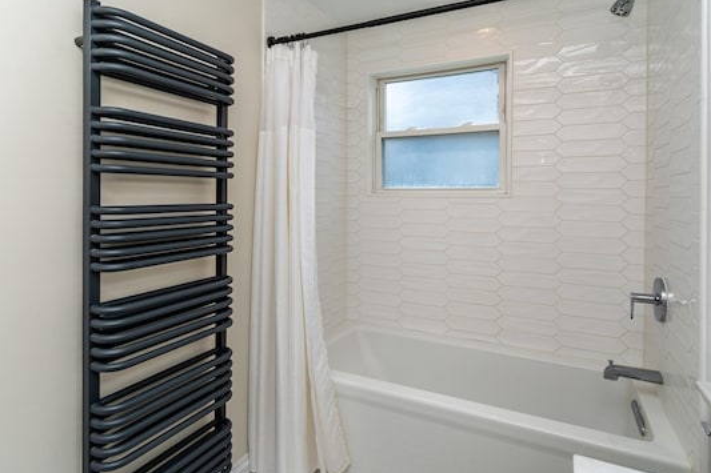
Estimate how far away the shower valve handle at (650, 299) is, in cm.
158.2
